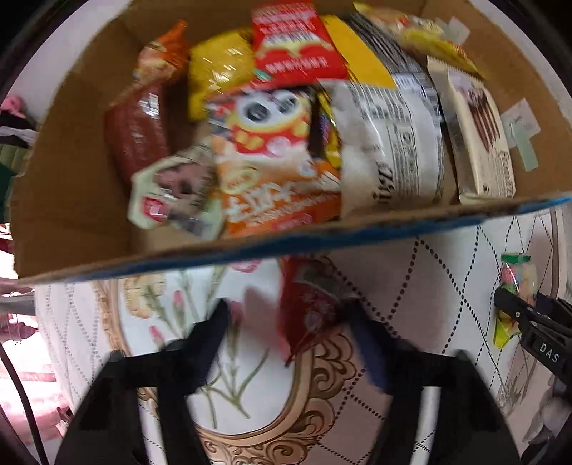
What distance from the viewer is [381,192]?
0.104 metres

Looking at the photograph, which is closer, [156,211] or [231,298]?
[156,211]

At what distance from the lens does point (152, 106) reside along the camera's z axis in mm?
107

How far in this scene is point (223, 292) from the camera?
138mm

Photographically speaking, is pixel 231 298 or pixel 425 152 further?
pixel 231 298

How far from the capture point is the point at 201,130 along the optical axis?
0.145 meters

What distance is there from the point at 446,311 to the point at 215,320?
152mm

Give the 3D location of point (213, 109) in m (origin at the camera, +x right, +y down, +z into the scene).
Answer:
(-0.046, -0.081, 0.112)

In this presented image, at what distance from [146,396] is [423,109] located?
0.968ft

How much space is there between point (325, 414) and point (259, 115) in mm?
202

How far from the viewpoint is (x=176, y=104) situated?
13.1 cm

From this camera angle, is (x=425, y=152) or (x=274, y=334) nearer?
(x=425, y=152)

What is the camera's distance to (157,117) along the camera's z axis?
0.365 feet

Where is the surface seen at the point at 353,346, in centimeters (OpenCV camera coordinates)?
(4.3, 7.0, 12.9)

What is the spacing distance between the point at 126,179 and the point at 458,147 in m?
0.237

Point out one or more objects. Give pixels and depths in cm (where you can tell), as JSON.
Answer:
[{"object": "cardboard box", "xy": [72, 178]}, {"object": "red packet", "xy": [311, 308], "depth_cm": 10.6}, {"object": "floral medallion", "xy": [250, 411], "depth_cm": 12.5}]

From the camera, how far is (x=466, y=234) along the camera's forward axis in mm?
129

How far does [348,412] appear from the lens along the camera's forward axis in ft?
0.398
